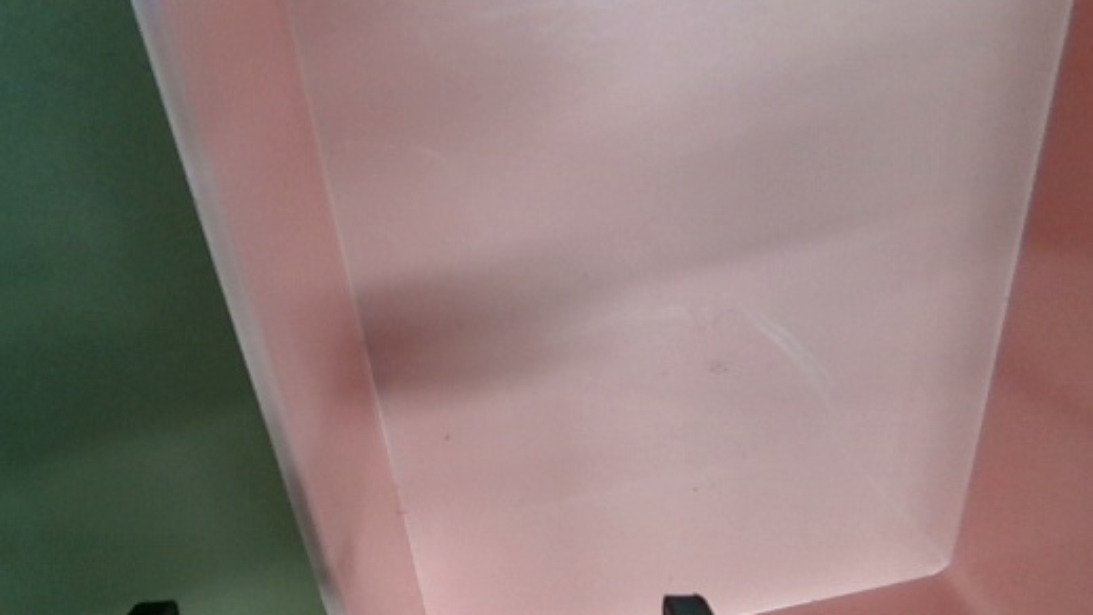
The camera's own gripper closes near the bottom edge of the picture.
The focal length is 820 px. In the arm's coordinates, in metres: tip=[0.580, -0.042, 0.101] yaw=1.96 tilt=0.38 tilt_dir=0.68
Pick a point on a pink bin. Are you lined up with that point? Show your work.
Pink bin: at (262, 331)
Going straight down, the gripper lands at: (399, 356)
Gap right in the image ≈ -0.024 m
Gap up in the image ≈ 0.063 m
Image right, in the arm's axes = (cos(yaw), sin(yaw)) = (cos(1.96), sin(1.96)) = (-0.379, 0.925)
Image up, in the arm's axes = (-sin(yaw), cos(yaw)) = (-0.925, -0.379)
Move = gap right × image right + gap up × image up = -0.024 × (-0.379, 0.925) + 0.063 × (-0.925, -0.379) = (-0.049, -0.046) m
New position = tip + move = (0.580, -0.042) + (-0.049, -0.046) = (0.531, -0.088) m
Distance to move = √((-0.049)² + (-0.046)²) = 0.067 m
Lined up (within 0.02 m)? 0.067 ≥ 0.02, so no
